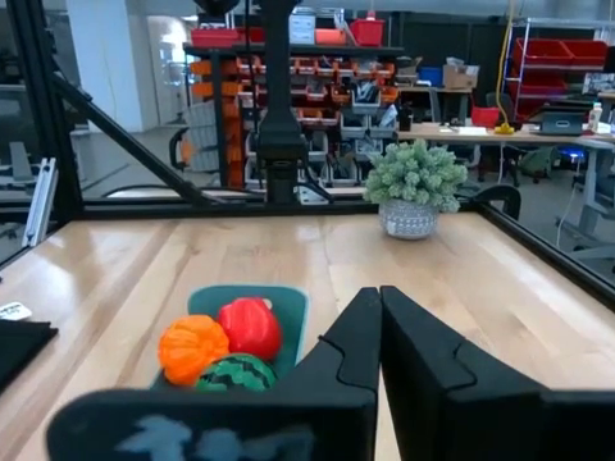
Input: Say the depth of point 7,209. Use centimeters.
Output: 72.3
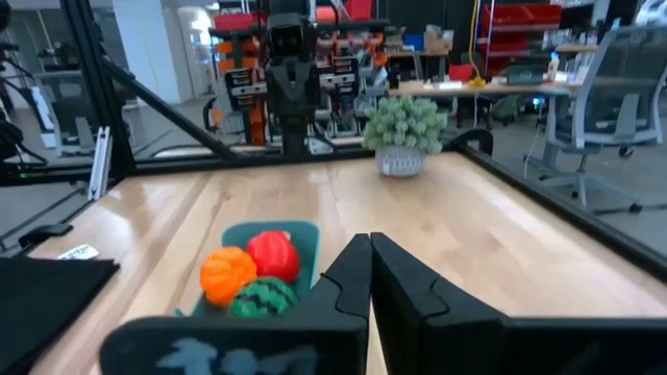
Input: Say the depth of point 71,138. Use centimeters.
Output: 271.2
